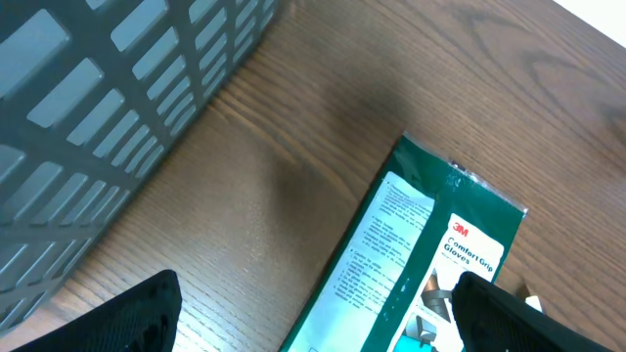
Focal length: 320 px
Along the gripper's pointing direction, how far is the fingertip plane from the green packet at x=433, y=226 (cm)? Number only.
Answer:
16.2
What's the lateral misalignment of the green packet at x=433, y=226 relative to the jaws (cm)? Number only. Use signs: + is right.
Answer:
10.6
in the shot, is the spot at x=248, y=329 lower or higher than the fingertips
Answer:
lower
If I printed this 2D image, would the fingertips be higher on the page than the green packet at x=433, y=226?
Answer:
no
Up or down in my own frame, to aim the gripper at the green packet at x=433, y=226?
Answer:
down
